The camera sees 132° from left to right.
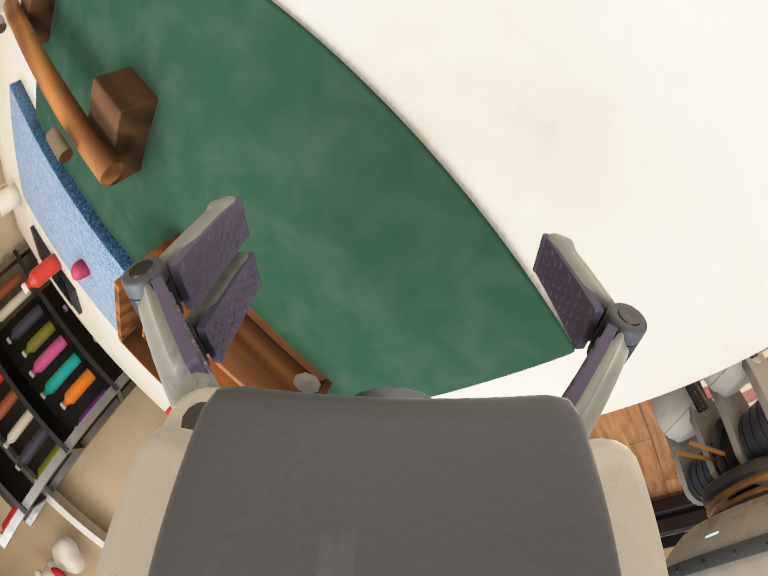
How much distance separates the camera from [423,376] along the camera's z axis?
296 millimetres

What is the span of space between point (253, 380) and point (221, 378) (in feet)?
0.538

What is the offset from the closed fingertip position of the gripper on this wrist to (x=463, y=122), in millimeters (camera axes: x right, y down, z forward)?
(39, -73, 32)

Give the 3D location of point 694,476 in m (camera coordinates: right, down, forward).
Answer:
(0.542, 0.329, 0.329)

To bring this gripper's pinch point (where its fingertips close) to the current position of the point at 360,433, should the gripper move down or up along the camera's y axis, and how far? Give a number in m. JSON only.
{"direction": "down", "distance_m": 0.027}

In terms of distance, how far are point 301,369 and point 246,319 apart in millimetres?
84

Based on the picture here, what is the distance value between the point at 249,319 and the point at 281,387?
0.082m

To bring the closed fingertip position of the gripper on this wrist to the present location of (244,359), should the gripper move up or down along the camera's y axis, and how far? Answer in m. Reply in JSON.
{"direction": "down", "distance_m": 0.092}

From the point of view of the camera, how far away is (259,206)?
0.799ft

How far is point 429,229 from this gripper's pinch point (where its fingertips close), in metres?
0.079

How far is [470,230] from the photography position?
0.194 metres

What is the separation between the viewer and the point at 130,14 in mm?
160

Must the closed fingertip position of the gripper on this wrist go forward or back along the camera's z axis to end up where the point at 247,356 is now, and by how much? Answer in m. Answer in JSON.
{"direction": "forward", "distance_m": 0.193}

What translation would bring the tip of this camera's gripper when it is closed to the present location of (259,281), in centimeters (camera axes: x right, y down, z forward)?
(-6.0, 1.4, 1.1)

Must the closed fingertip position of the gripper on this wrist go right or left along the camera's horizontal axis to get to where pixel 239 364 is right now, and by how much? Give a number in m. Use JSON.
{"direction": "left", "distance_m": 0.153}

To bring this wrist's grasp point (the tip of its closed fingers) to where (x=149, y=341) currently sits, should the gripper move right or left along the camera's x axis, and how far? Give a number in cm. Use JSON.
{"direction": "left", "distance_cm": 6.1}

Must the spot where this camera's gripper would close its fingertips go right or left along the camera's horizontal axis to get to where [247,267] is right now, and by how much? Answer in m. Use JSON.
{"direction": "left", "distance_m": 0.061}

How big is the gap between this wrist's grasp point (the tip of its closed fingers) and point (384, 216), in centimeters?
8.4

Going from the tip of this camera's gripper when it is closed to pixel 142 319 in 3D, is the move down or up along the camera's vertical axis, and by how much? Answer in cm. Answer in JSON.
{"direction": "down", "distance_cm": 2.6}

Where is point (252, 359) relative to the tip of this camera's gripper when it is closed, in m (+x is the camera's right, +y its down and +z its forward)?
(-0.143, 0.093, 0.195)
